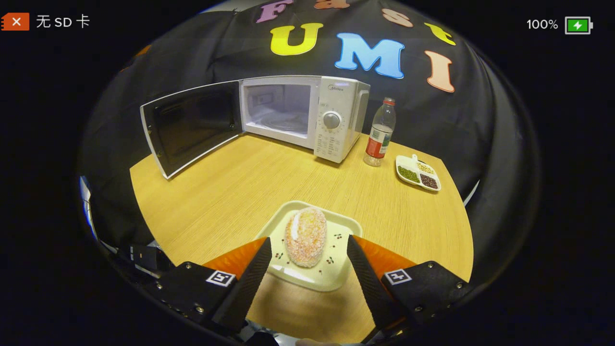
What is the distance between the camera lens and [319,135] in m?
0.37

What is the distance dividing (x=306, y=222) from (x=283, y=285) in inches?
4.52

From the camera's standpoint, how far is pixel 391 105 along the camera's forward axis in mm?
304

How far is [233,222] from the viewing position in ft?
0.80

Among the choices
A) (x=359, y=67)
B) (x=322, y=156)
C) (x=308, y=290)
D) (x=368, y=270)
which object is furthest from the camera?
(x=359, y=67)

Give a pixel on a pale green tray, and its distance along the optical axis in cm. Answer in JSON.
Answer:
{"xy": [339, 226], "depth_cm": 25.4}

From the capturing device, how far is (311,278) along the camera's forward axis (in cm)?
17.4

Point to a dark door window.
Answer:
(192, 125)

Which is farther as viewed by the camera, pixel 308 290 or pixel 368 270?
pixel 308 290

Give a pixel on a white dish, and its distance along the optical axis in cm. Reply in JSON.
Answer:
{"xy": [417, 173], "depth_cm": 37.8}

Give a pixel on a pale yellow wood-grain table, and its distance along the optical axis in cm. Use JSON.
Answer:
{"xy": [230, 192], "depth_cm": 30.3}

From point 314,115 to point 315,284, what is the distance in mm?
400

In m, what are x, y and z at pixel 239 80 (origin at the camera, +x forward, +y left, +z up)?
(0.378, 0.227, 0.358)

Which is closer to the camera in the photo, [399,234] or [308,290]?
[308,290]

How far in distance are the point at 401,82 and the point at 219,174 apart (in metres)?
0.84

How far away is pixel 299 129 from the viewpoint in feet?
1.59

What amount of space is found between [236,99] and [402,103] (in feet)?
2.33

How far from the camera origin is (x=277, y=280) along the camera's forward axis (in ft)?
0.55

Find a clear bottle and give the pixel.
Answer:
(379, 134)

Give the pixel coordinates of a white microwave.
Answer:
[307,115]

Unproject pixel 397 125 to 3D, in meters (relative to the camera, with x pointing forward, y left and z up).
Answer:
(0.626, -0.438, 0.283)

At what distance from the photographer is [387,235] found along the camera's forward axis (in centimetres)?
23.4

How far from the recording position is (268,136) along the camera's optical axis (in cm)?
48.9
